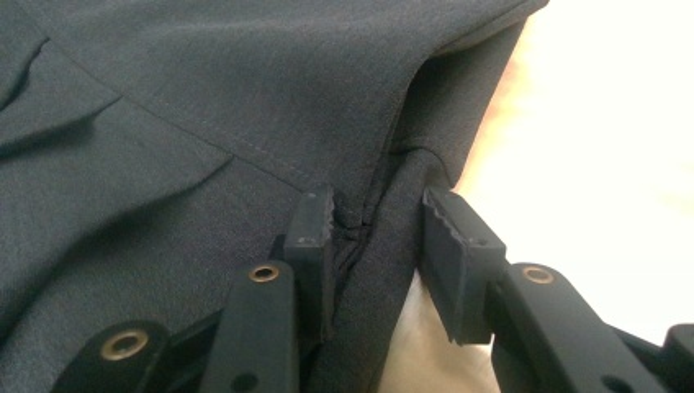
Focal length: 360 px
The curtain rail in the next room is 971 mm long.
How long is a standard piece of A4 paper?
A sheet of A4 paper is 297 mm long.

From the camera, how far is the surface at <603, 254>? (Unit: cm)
12.0 cm, roughly.

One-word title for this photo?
Fabric

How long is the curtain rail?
971 mm

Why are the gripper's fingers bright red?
They aren't red; they're black.

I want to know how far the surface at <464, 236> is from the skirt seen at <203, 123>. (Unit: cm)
About 13.9 cm, straight-line.

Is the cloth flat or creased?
The cloth is creased and folded over.

